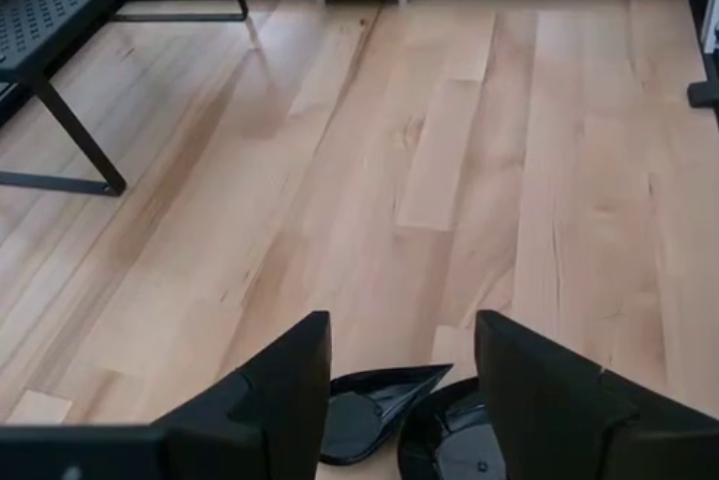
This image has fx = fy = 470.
Prompt: What lateral and vertical jog brings the TCP onto the line toward the glossy black teardrop plate at pixel (x=374, y=395)?
[A] 0.004 meters left; 0.124 meters down [B] 0.004 meters left; 0.124 meters up
Response: A

Prompt: Tool tip moves 0.06 meters along its heading. Still short of the glossy black teardrop plate at pixel (x=374, y=395) afterwards?
[A] Yes [B] No
Response: A

